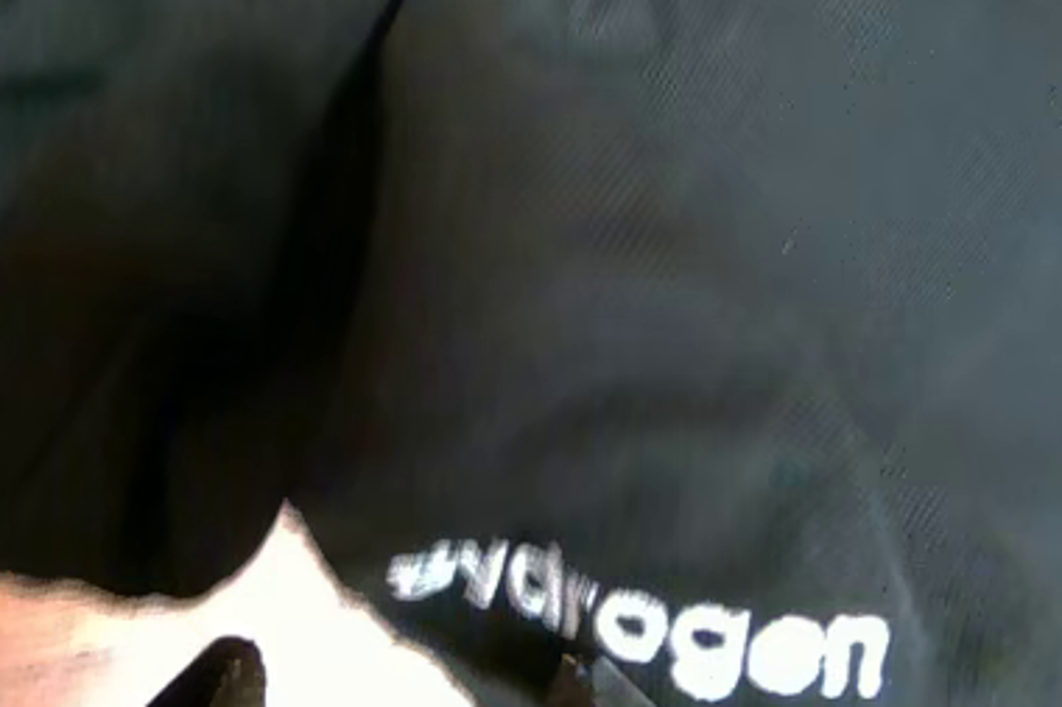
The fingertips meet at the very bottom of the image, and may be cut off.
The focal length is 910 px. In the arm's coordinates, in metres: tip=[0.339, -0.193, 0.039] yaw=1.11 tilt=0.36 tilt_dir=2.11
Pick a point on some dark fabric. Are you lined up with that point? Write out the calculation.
Dark fabric: pixel (725, 283)
Spot straight below the gripper: (349, 540)
Error right in the picture: about 0.060 m
Error up in the picture: about 0.039 m
Picture right, in the arm's axes = (cos(yaw), sin(yaw)) = (cos(1.11), sin(1.11)) = (0.445, 0.896)
Picture up, in the arm's axes = (-sin(yaw), cos(yaw)) = (-0.896, 0.445)
Move = error right * picture right + error up * picture up = 0.060 * (0.445, 0.896) + 0.039 * (-0.896, 0.445) = (-0.008, 0.071) m
New position = tip + move = (0.339, -0.193) + (-0.008, 0.071) = (0.331, -0.122) m
Length of the move = sqrt((-0.008)^2 + 0.071^2) = 0.071 m
Lined up (within 0.02 m)? 0.071 >= 0.02, so no
